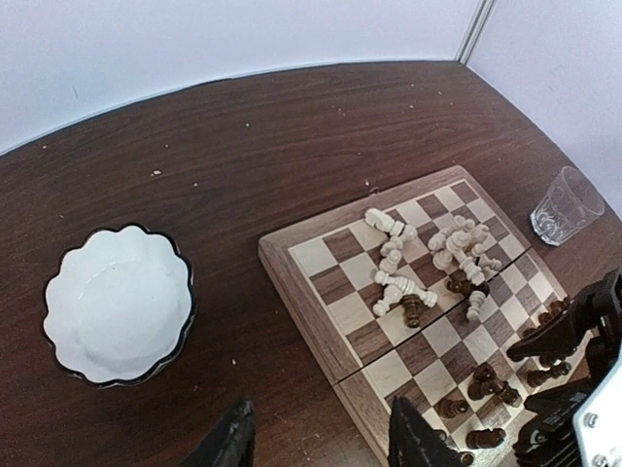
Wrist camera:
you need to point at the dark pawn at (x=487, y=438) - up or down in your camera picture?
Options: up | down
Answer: down
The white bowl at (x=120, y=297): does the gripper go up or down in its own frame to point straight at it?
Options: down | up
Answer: down
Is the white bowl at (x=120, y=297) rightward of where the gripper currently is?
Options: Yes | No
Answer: No
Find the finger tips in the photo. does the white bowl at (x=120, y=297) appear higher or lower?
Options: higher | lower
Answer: higher
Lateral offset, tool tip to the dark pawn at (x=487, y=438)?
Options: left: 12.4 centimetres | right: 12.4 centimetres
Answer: right: 12.4 centimetres
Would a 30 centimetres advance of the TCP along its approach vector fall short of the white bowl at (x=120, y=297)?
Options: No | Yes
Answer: No
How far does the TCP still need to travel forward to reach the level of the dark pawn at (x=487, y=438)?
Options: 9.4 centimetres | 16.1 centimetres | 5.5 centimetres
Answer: 5.5 centimetres
